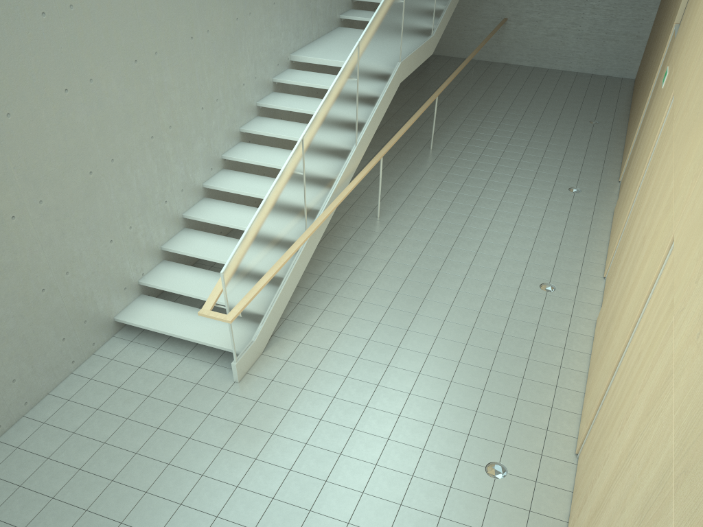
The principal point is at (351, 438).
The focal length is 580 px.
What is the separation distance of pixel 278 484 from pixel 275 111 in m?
5.80

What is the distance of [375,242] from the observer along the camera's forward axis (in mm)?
7564

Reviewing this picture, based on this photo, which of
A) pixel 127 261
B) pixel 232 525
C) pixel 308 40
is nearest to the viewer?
pixel 232 525

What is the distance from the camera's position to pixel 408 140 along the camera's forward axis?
10073 millimetres

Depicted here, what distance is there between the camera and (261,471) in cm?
485

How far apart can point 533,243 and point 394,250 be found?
1848 mm

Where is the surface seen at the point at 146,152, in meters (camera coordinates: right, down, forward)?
(-2.04, -2.84, 5.80)

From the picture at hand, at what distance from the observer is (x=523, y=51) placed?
522 inches

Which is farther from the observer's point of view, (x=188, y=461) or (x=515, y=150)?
(x=515, y=150)

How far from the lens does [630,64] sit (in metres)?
12.7

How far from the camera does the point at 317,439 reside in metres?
5.12

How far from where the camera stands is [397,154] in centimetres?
963

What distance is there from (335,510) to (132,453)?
5.99ft

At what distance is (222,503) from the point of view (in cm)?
461

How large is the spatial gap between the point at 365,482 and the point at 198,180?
4.30 m

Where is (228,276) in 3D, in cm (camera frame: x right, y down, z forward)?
(-104, -136, 493)

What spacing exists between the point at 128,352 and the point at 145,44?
284cm

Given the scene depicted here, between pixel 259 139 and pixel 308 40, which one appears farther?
pixel 308 40

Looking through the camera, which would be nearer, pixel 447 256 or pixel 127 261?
pixel 127 261

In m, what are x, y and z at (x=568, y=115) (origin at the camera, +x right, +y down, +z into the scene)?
(4.13, -6.15, 11.12)

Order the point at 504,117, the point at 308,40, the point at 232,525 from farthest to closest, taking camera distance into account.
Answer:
the point at 504,117, the point at 308,40, the point at 232,525

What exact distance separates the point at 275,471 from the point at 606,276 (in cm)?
483

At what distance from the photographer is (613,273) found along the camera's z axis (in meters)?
6.43
